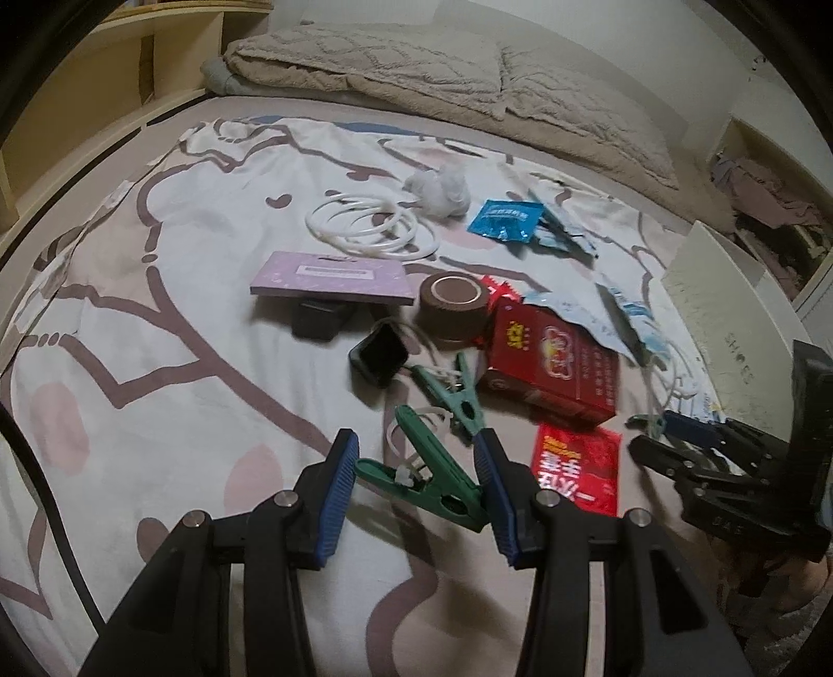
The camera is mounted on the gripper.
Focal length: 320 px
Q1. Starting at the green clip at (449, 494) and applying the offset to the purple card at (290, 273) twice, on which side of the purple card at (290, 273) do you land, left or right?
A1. left

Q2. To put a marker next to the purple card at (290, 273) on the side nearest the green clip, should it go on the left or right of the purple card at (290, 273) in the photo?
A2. right

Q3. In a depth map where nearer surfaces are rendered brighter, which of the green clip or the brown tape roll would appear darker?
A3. the brown tape roll

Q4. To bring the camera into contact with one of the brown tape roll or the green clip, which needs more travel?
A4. the brown tape roll

